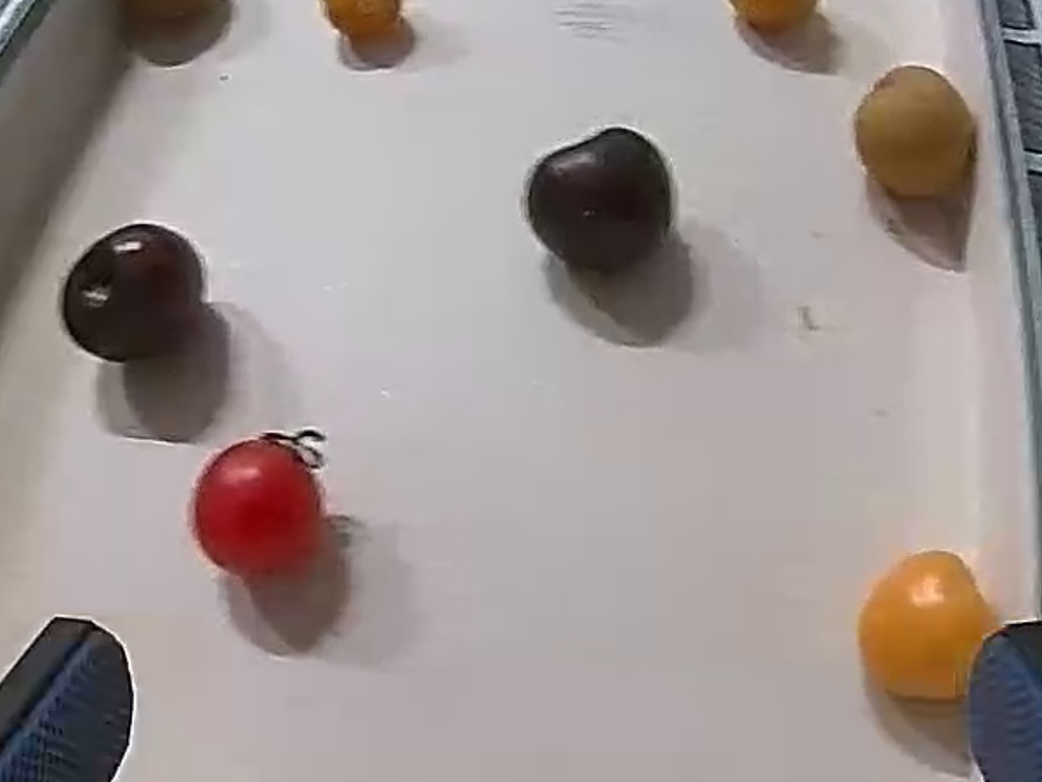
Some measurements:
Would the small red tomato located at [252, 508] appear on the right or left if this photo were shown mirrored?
right
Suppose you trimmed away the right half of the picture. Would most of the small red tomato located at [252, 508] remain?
yes
